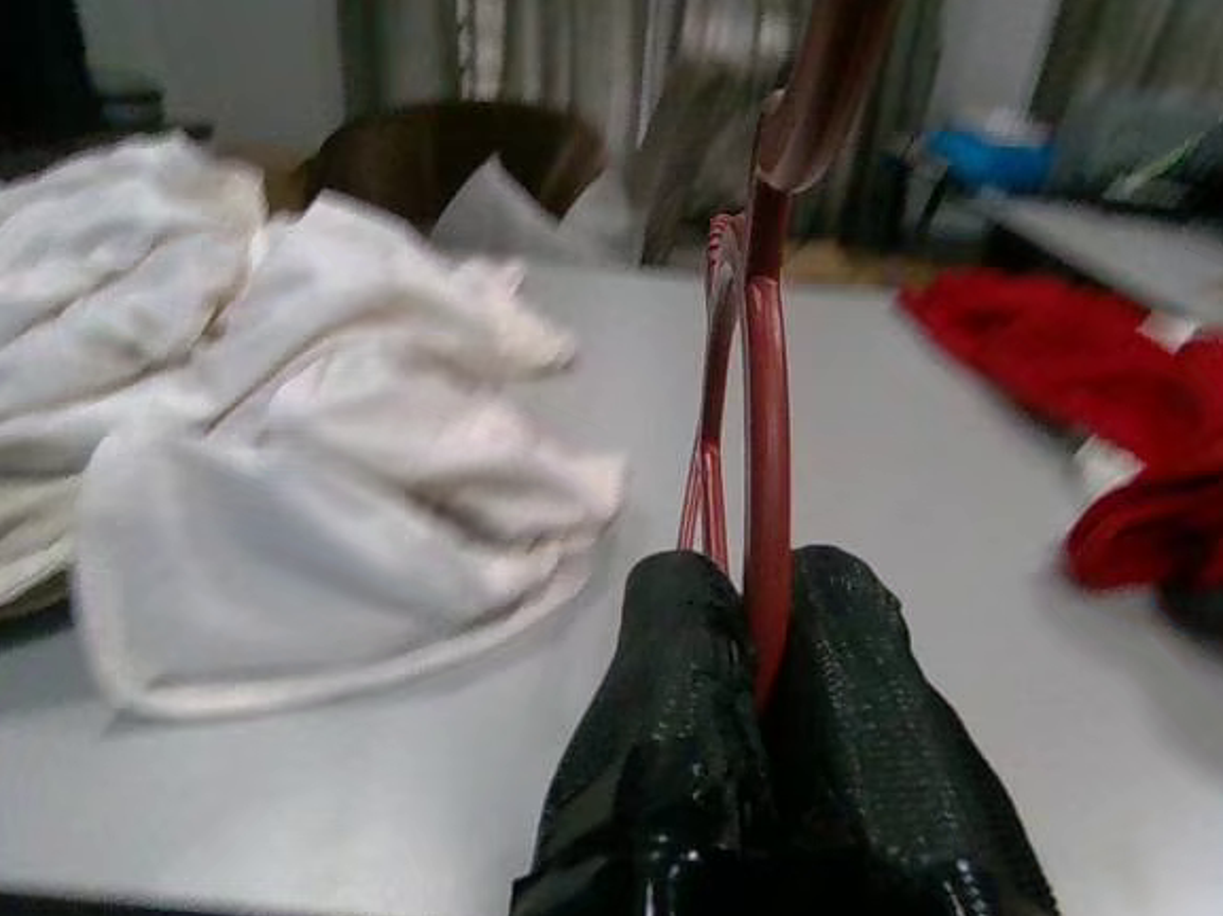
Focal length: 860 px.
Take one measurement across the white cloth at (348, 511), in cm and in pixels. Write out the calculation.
Physical size ≈ 16.2 cm
Endpoints: (185, 385), (509, 635)
Size in pixels = √((509 - 185)² + (635 - 385)²) = 409 px
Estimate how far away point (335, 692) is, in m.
0.288
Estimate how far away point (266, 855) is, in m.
0.238
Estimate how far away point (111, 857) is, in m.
0.234
